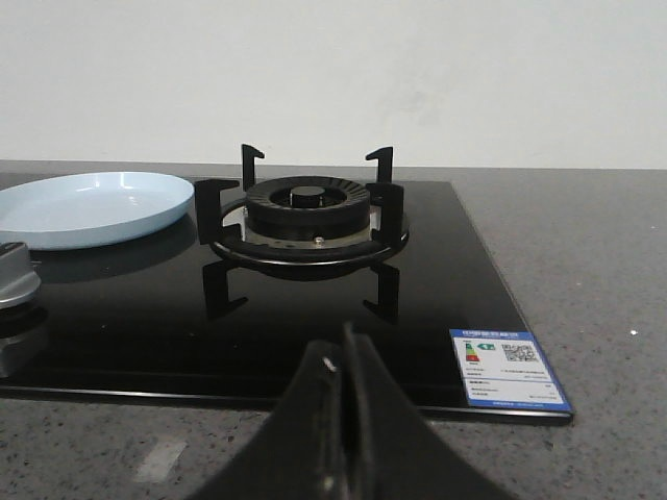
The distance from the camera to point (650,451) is 22 centimetres.
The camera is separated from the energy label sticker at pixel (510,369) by 26 centimetres.
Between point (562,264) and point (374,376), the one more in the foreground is point (374,376).
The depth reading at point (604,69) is 66 centimetres.
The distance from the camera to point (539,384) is 25 centimetres.
